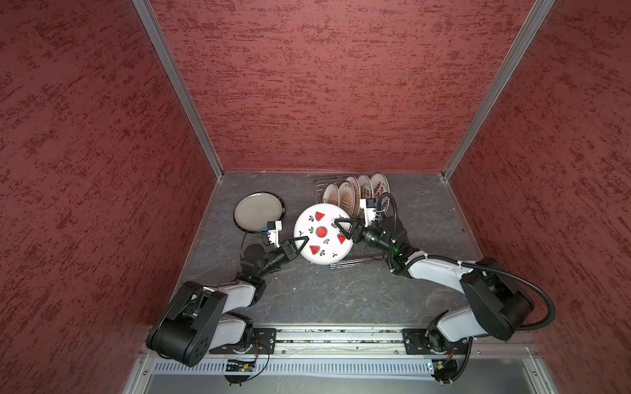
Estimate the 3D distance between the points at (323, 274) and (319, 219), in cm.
22.5
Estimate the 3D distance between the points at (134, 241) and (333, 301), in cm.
65.8
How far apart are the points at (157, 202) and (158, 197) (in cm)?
1.8
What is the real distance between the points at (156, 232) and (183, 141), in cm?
39.2
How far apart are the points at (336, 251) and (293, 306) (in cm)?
24.7
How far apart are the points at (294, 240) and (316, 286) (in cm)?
20.9
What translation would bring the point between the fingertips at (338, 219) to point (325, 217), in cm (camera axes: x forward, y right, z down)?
1.6, -4.3, -0.6
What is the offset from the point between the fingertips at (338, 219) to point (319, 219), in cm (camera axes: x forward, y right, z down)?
1.5, -6.4, 0.2
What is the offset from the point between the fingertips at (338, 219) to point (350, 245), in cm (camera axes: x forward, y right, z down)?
-1.9, 4.1, 8.5
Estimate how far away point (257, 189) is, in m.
1.179
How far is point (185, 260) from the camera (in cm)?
98.0
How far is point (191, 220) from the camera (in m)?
1.020
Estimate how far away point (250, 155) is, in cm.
120.6
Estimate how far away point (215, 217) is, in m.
1.067
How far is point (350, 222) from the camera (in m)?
0.745
